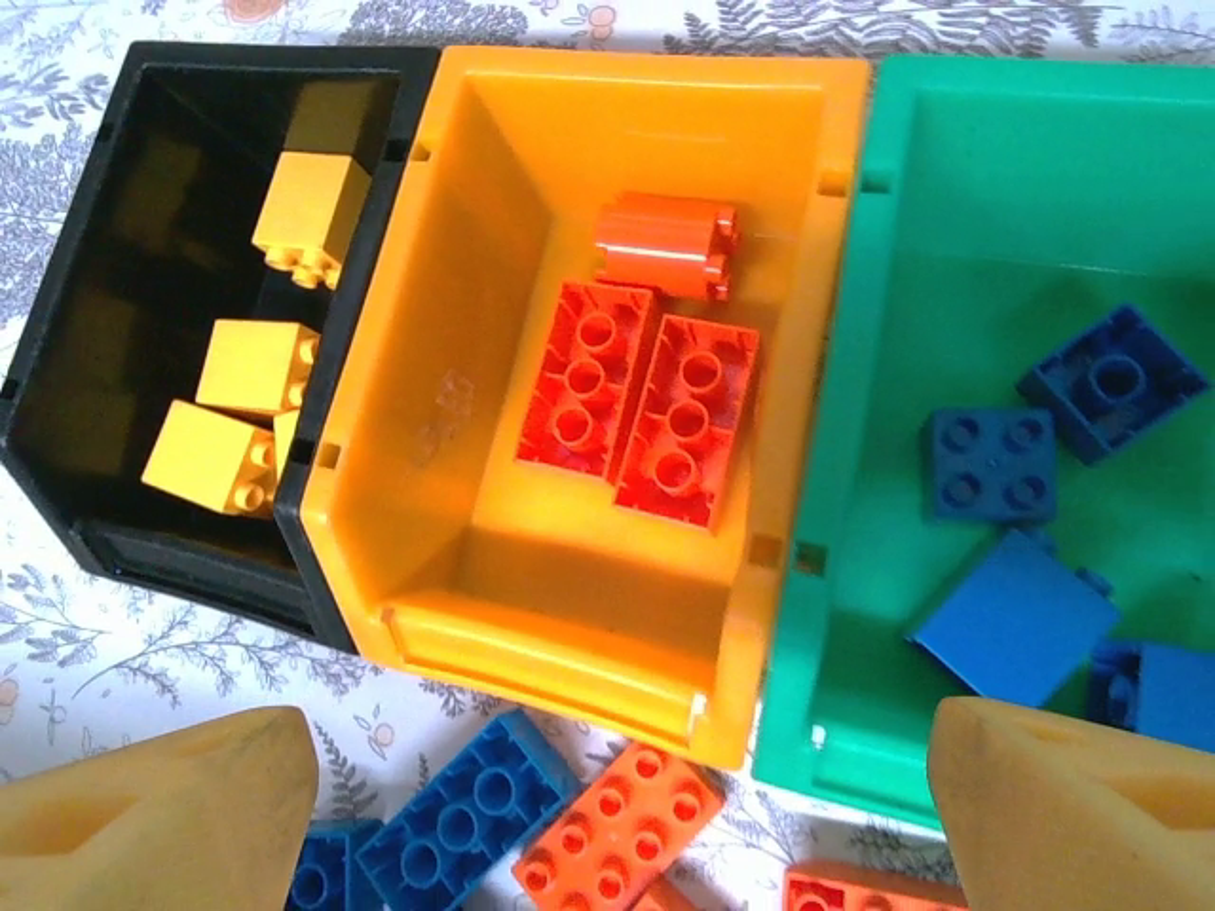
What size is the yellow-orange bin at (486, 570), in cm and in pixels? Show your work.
Real size ≈ 18.0 cm
Edges: (509, 697), (644, 56)
Size in pixels = sqrt((644 - 509)^2 + (697 - 56)^2) = 655 px
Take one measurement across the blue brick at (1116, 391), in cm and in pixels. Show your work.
Real size ≈ 3.0 cm
Edges: (1079, 337), (1143, 430)
Size in pixels = sqrt((1143 - 1079)^2 + (430 - 337)^2) = 113 px
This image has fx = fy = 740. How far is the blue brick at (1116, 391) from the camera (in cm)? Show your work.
Depth = focal length * real size / size in pixels = 740 * 3.0 / 113 = 19.6 cm
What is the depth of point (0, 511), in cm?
32.3
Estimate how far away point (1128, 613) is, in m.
0.206
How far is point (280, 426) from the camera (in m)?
0.253
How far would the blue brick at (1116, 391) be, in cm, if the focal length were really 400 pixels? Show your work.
Depth = focal length * real size / size in pixels = 400 * 3.0 / 113 = 10.6 cm
